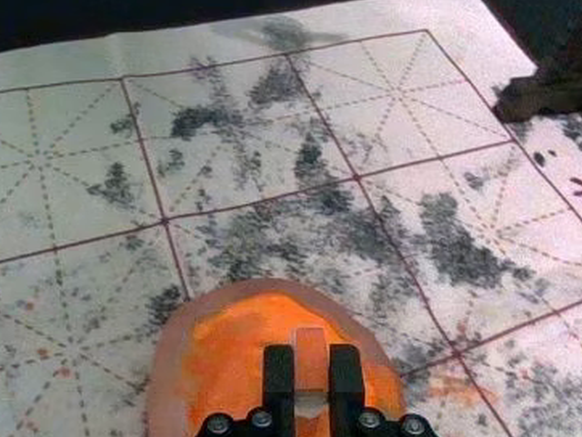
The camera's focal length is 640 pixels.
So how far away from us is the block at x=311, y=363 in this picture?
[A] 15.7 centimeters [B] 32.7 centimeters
A

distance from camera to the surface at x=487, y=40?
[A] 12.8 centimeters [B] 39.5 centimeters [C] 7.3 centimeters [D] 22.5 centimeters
B

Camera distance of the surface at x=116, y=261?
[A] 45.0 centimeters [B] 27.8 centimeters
B

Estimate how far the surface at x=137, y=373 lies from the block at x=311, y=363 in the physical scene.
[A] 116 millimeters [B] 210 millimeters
A

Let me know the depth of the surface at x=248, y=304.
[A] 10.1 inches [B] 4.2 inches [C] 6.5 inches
A

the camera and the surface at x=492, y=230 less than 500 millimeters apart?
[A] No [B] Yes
B

